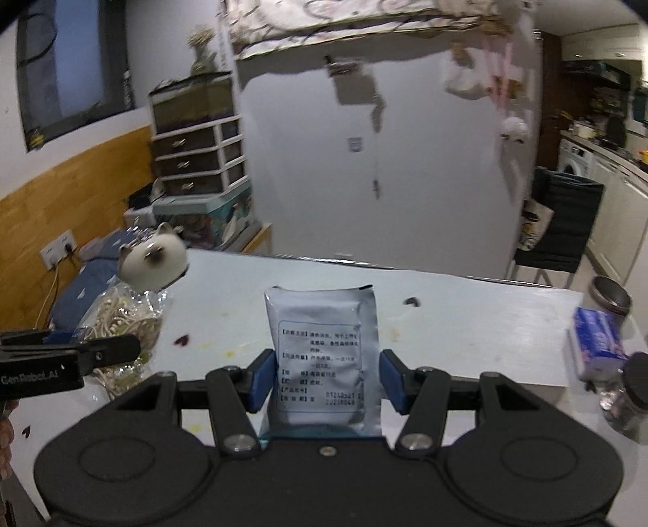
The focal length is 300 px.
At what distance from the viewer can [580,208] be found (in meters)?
0.900

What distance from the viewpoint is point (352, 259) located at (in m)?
1.333

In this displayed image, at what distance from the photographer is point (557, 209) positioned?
0.944 meters

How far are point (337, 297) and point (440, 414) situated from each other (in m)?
0.103

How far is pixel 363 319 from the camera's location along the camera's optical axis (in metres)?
0.163

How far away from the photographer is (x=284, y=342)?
0.495 feet

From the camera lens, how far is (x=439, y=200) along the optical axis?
1068mm

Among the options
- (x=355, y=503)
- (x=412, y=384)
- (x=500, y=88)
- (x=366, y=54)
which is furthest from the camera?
(x=366, y=54)

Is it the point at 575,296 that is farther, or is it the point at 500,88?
the point at 500,88

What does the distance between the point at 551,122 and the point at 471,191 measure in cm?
234.5

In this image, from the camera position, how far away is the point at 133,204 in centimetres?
115.5

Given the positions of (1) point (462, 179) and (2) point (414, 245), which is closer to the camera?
(1) point (462, 179)

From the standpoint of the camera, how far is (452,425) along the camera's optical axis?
1.036 feet

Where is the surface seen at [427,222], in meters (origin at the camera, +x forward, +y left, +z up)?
(1.131, -0.387, 0.232)

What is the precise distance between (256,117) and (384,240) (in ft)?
2.430

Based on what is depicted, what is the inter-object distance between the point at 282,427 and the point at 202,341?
1.290ft

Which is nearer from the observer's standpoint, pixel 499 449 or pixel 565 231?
pixel 499 449

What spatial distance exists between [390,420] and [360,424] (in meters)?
0.229

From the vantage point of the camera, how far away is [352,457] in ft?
0.190

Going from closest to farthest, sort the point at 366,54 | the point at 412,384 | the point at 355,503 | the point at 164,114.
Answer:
1. the point at 355,503
2. the point at 412,384
3. the point at 366,54
4. the point at 164,114

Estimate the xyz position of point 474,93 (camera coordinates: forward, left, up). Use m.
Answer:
(0.788, -0.488, 0.632)

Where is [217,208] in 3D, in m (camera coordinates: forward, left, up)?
(1.060, 0.423, 0.272)

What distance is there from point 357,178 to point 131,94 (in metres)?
1.242
